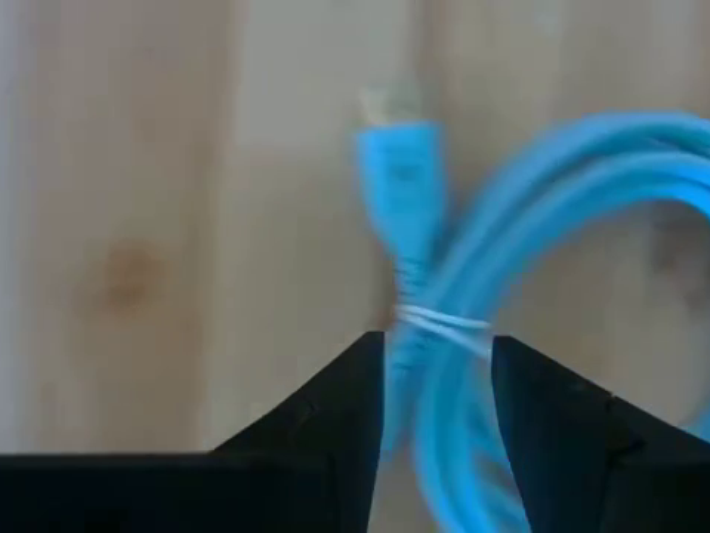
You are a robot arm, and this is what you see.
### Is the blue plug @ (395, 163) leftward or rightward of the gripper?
Left

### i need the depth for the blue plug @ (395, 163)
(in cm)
12.1 cm

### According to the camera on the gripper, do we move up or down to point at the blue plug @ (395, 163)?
Up

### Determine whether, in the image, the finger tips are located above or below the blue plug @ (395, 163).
Below

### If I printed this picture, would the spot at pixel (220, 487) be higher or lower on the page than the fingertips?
Lower

